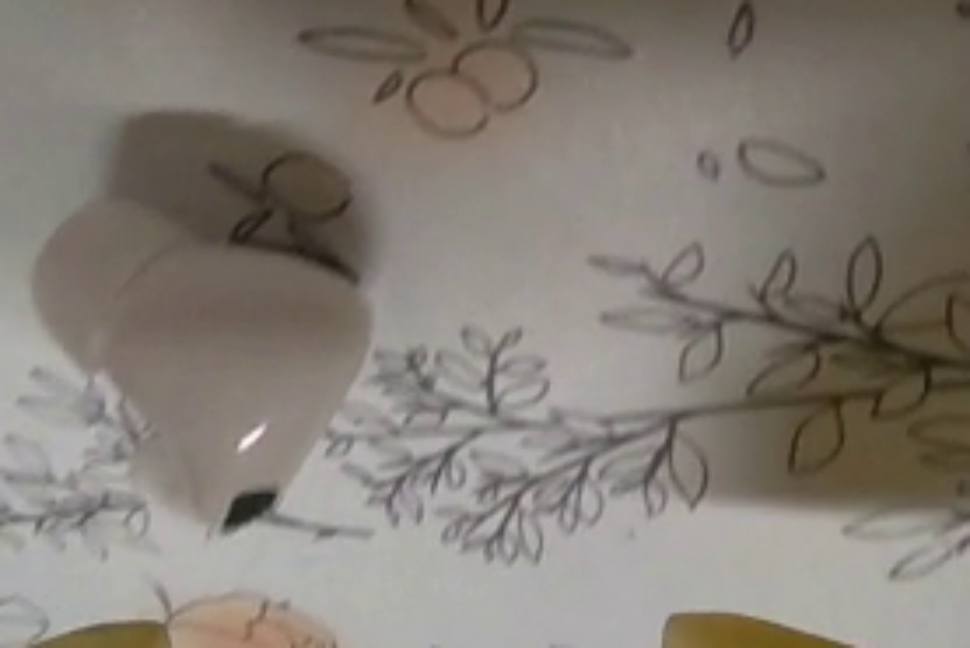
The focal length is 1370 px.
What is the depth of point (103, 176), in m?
0.096
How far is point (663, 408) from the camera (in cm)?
9.7
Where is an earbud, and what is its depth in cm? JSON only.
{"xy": [232, 348], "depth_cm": 9.3}
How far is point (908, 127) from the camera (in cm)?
7.9
